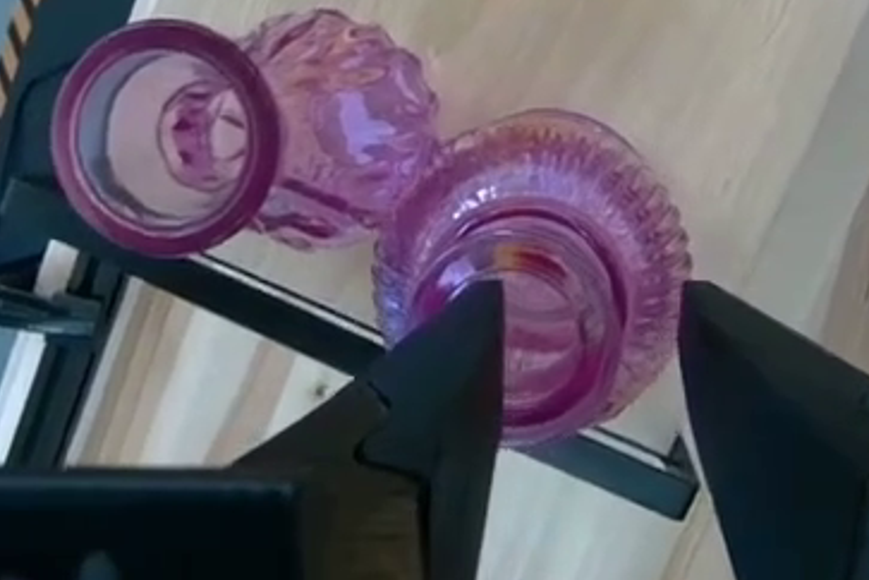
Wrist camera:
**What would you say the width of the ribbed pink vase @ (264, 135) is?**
0.030 m

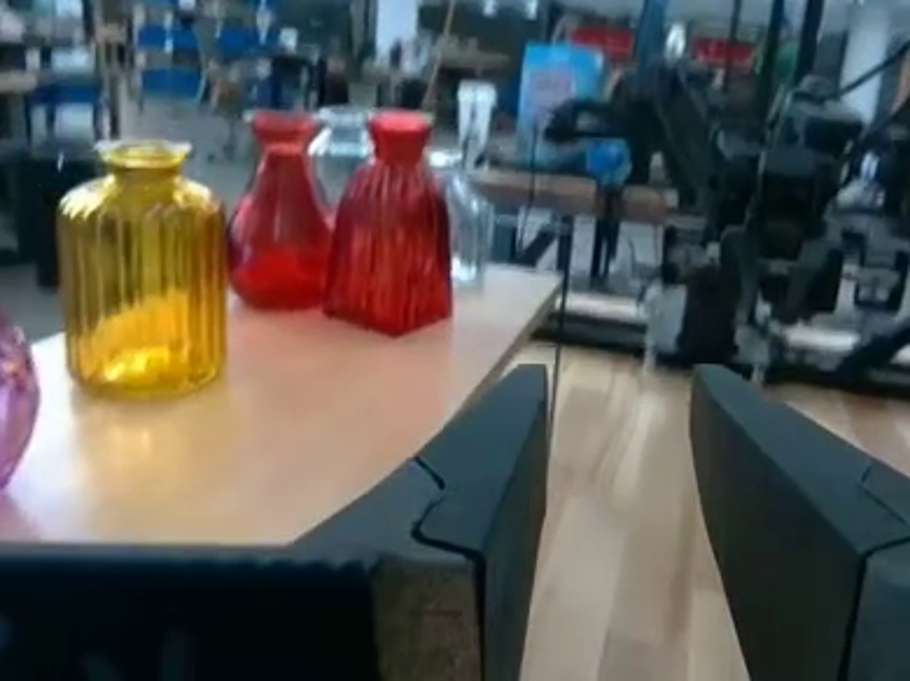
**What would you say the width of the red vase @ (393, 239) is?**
0.057 m

